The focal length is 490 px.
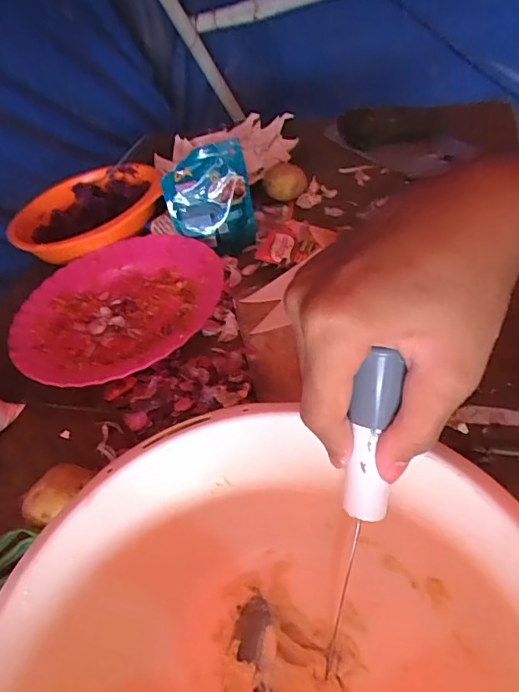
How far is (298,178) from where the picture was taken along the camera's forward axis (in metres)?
0.604

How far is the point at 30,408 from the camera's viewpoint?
0.457m

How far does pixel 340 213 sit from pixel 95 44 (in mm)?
782

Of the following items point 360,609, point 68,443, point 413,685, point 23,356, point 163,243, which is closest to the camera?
point 413,685

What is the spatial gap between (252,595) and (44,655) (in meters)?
0.113

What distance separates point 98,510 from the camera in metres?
0.254

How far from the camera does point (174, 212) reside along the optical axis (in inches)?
21.30

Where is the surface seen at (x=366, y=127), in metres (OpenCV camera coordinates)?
(0.150, -0.305, 0.681)

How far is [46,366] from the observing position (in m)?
0.455

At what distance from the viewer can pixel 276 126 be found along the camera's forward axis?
752 millimetres

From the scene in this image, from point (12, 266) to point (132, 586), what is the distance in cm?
73.2

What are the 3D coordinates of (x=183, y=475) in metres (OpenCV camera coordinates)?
(-0.042, 0.073, 0.275)

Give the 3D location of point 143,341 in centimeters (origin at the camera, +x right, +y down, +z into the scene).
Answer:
(-11.2, -0.4, 47.4)

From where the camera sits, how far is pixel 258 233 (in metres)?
0.563

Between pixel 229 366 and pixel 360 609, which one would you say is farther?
pixel 229 366

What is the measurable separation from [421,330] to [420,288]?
0.016 metres

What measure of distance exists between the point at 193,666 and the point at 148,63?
4.421 feet

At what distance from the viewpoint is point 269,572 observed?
30.3cm

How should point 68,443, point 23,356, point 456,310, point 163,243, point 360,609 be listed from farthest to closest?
1. point 163,243
2. point 23,356
3. point 68,443
4. point 360,609
5. point 456,310

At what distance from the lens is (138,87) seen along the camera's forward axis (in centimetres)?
116.2

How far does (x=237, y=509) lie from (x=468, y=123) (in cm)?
68.3

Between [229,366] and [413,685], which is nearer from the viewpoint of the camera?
[413,685]

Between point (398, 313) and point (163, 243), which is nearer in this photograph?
point (398, 313)
